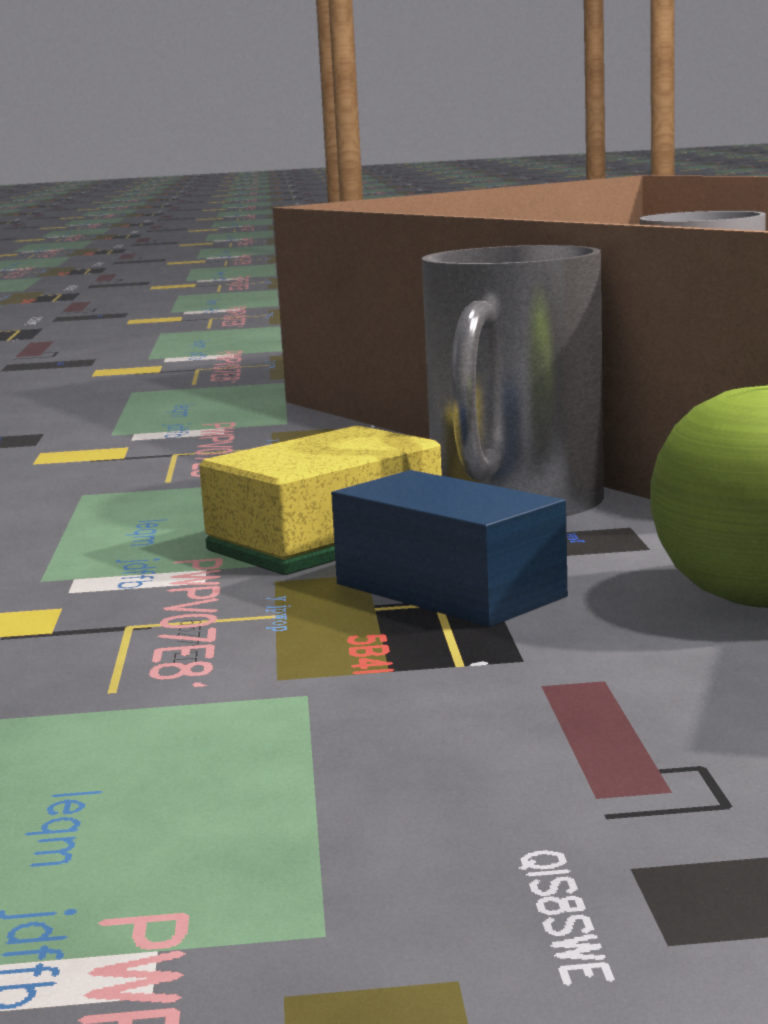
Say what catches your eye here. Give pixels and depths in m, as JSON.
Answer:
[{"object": "mug", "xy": [517, 368], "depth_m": 0.624}, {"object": "sponge", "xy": [293, 490], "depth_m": 0.577}]

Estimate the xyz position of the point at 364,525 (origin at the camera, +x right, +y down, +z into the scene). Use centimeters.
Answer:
(-0.7, 0.5, 54.9)

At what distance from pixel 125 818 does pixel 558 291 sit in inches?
12.65

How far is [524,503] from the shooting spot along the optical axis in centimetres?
52.8

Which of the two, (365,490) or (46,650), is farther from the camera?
(365,490)

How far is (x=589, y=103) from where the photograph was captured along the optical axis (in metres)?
2.147

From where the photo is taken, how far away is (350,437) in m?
0.639

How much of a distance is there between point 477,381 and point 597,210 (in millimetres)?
449

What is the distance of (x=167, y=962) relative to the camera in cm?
31.8

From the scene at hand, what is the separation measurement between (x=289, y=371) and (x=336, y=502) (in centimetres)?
37.9

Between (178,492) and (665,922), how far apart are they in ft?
1.446

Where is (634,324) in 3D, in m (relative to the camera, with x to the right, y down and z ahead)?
(0.110, -0.082, 0.653)

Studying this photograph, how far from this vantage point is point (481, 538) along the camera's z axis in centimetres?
50.6

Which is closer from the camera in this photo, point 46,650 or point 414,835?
point 414,835

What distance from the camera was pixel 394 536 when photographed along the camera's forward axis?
21.18 inches

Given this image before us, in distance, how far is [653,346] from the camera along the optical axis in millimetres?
645

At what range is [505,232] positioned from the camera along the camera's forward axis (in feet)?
2.355

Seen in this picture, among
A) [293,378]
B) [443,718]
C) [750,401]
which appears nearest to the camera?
[443,718]
